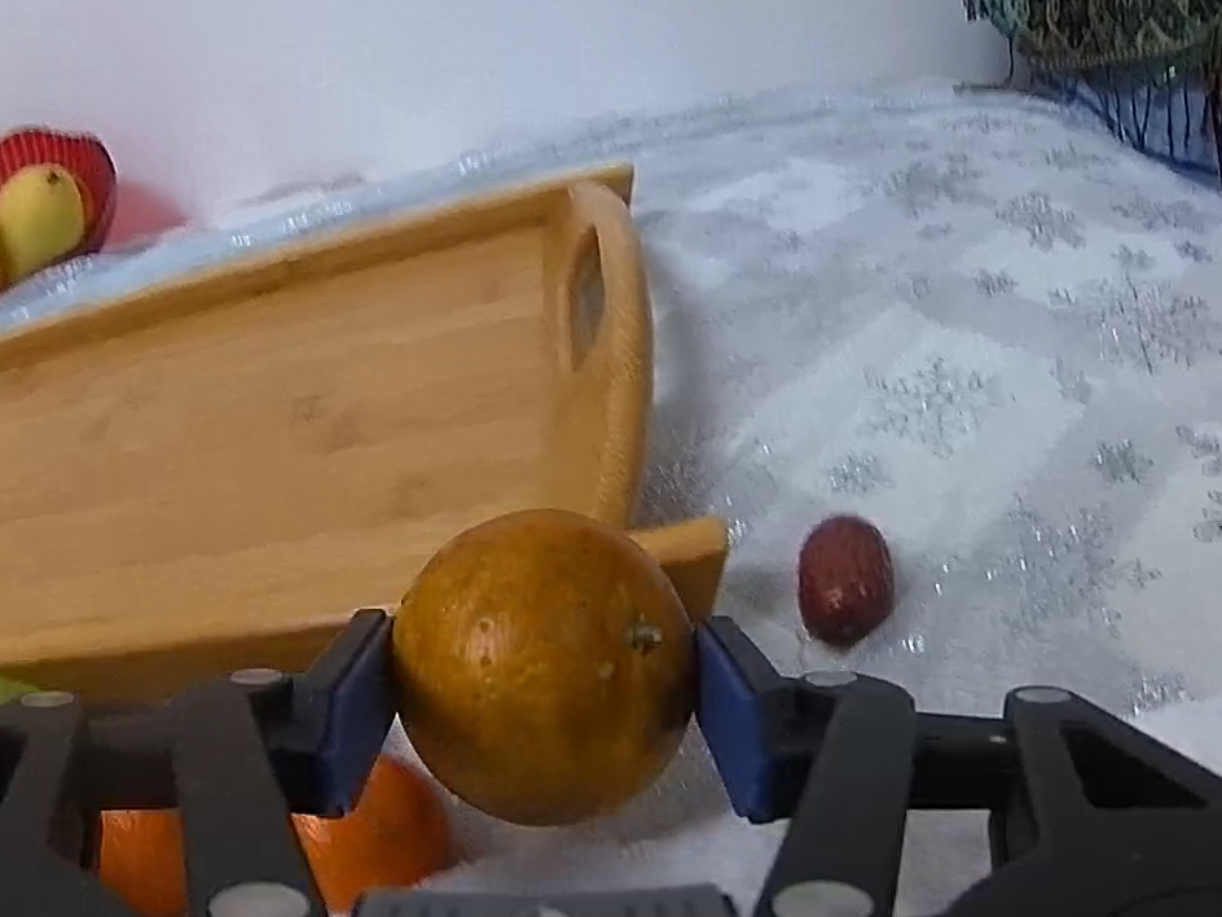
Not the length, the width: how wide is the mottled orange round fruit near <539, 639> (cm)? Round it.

4 cm

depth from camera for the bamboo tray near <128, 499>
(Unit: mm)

I'd estimate 301 mm.

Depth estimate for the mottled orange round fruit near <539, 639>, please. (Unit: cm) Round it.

Around 12 cm.

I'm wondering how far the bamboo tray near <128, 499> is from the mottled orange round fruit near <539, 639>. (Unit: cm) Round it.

approx 23 cm

